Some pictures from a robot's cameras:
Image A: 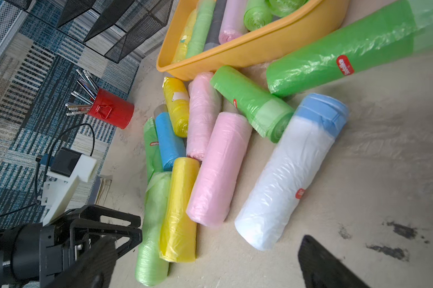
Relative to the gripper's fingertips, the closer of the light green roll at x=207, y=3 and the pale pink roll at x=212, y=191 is the pale pink roll.
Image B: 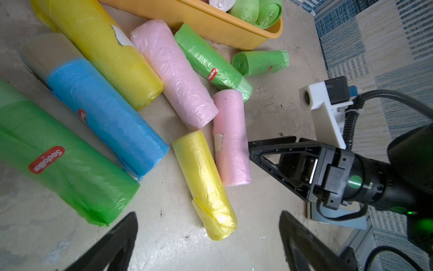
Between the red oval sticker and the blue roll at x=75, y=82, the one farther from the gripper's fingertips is the blue roll.
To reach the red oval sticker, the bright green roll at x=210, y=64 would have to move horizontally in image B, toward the left.
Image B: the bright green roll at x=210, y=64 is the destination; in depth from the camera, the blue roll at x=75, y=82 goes farther
